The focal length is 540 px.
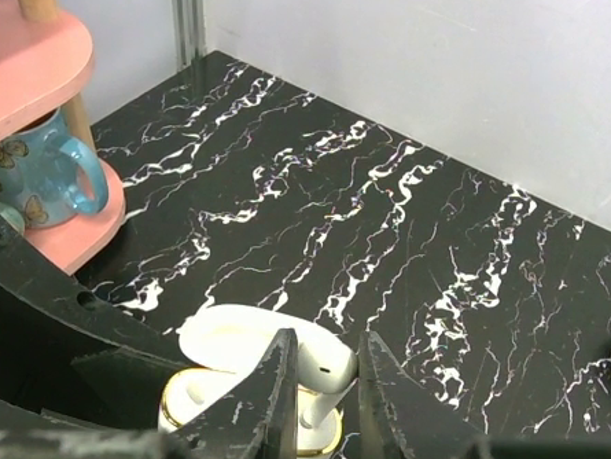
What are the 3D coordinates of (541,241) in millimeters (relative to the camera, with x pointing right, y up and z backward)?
(290, -14, -645)

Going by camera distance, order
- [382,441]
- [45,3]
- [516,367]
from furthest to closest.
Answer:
[516,367], [45,3], [382,441]

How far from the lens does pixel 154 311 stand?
52.3 centimetres

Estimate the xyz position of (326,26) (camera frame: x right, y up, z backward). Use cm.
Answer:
(2.8, 26.7, -73.3)

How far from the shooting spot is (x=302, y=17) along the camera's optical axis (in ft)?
2.444

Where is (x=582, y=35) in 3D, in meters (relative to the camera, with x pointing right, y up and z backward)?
(0.293, 0.205, -0.566)

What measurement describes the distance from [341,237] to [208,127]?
0.814 feet

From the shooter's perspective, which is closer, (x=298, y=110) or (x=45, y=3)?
(x=45, y=3)

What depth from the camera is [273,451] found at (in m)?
0.070

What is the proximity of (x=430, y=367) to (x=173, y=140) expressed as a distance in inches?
16.71

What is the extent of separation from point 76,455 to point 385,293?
21.40 inches

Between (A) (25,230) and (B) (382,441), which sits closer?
(B) (382,441)

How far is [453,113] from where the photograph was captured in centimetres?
70.3

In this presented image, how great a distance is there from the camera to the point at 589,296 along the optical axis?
591 millimetres

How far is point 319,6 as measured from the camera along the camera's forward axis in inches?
28.36

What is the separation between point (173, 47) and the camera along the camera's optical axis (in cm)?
83.8

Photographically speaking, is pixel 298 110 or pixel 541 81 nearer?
pixel 541 81

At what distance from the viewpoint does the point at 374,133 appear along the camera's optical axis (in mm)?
756

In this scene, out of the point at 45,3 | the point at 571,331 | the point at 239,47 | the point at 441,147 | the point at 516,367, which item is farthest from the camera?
the point at 239,47

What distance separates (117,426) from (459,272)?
1.561ft

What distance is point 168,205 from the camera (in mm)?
623

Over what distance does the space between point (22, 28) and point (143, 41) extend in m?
0.327

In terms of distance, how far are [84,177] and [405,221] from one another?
1.155 ft
